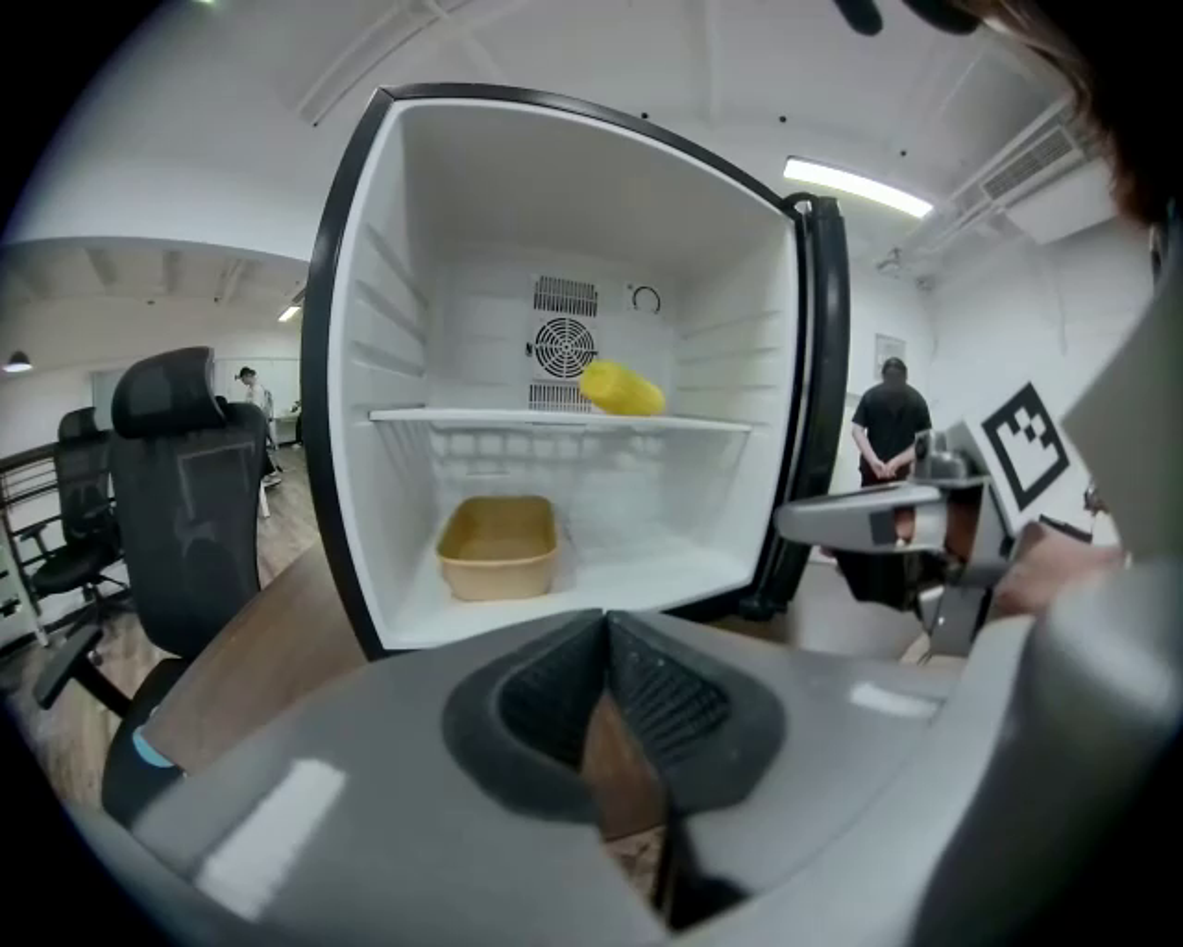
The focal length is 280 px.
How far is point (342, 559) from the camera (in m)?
0.155
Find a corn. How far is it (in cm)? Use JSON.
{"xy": [621, 387], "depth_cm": 25.1}
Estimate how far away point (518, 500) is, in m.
0.384
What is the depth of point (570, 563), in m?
0.327
